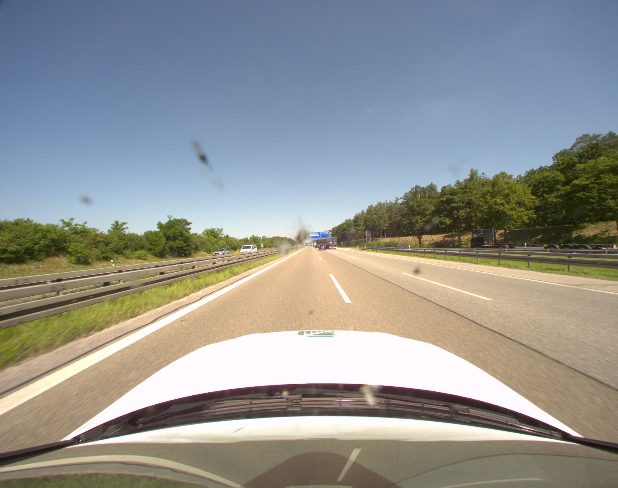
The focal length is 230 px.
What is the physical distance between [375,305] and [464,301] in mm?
2268

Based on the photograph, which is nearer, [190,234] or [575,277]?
[575,277]

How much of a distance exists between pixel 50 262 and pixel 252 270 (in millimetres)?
31452

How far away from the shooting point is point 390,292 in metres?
7.03

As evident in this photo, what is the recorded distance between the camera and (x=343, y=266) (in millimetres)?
15358

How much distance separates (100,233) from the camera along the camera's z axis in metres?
36.2

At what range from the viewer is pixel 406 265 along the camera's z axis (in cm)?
1517

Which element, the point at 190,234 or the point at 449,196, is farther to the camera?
the point at 190,234

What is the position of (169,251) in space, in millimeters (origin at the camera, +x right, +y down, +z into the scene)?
(-31915, 2052, 51223)

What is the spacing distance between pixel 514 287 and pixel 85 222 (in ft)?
164

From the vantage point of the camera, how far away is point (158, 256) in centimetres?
4712

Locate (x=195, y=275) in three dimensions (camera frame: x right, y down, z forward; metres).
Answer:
(-4.52, 1.24, 8.91)

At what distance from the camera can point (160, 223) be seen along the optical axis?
165 ft

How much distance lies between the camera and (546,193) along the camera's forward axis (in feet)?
126

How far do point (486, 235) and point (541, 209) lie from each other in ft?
38.8

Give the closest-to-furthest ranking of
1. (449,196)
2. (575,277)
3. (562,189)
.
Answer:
(575,277), (562,189), (449,196)

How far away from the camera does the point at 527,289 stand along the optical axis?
285 inches

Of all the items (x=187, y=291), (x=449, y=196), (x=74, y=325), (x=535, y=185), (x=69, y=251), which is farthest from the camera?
(x=449, y=196)

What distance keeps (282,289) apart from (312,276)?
3438 mm

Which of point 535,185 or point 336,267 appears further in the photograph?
point 535,185

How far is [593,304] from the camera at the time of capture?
5.37m

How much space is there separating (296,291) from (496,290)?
20.0 ft

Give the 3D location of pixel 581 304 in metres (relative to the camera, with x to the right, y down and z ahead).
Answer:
(6.20, 1.42, 5.35)
